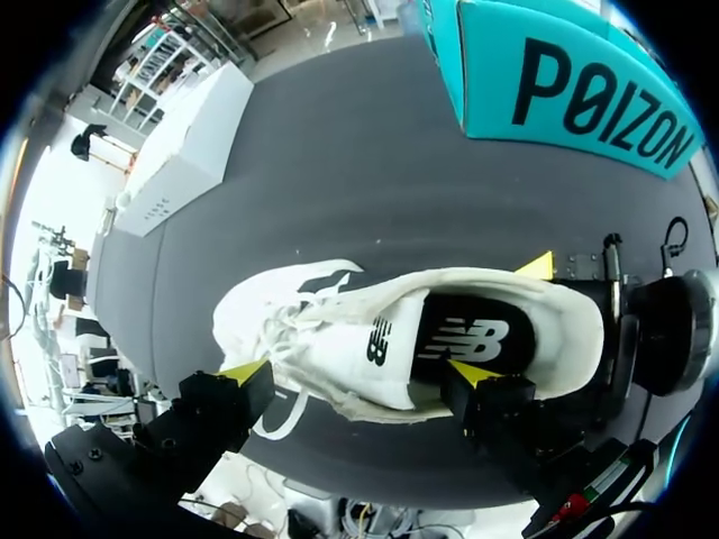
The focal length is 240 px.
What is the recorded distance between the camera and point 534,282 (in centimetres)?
9.4

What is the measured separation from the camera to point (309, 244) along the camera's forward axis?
0.774ft

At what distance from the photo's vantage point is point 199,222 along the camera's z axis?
1.037 ft

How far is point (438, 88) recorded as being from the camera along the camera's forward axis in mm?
222

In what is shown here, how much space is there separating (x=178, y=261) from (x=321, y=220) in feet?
0.965

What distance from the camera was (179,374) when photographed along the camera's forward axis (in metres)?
0.288

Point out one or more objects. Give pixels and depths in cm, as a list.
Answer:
- black insole (478, 335): 13.9 cm
- shoe (327, 304): 12.2 cm

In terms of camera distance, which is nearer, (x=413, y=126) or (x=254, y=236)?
(x=413, y=126)

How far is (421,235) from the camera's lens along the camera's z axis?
0.201 m

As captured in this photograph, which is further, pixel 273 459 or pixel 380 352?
pixel 273 459

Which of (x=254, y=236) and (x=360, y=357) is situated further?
(x=254, y=236)

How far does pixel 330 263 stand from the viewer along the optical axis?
20.8 centimetres

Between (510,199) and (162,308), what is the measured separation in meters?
0.548

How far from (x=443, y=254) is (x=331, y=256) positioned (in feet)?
0.337

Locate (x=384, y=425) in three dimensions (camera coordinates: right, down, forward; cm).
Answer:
(2.2, 13.4, 18.2)

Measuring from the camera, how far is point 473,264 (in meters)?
0.184

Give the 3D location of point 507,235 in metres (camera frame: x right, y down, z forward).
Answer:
(0.129, -0.035, 0.177)

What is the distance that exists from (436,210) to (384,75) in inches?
9.43
